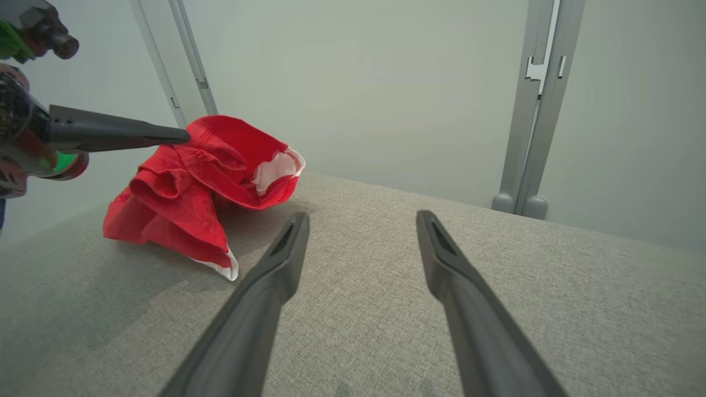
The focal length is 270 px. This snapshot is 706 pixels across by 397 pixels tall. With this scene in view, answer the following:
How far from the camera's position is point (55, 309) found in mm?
216

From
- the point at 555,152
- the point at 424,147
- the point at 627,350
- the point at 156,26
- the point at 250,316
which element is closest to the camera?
the point at 250,316

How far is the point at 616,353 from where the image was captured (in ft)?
0.484

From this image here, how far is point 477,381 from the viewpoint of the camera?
0.057 meters

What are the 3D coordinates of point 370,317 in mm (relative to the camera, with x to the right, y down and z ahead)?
(12, 81, 182)

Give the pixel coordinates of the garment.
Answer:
(193, 188)

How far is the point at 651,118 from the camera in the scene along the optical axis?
0.372 m

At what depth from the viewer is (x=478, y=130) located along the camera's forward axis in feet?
1.656

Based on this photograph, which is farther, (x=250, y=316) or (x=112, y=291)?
(x=112, y=291)

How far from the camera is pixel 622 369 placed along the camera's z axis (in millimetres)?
140

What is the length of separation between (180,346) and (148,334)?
32 millimetres

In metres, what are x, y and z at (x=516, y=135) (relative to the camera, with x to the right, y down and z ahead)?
(0.289, -0.108, 0.477)

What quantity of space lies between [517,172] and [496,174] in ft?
0.119

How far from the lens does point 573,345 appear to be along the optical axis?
154 mm

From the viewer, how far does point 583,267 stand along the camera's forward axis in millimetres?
209

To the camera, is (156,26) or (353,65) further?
(156,26)

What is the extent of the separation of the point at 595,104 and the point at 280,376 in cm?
53.7

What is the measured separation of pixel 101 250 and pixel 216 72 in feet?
2.156
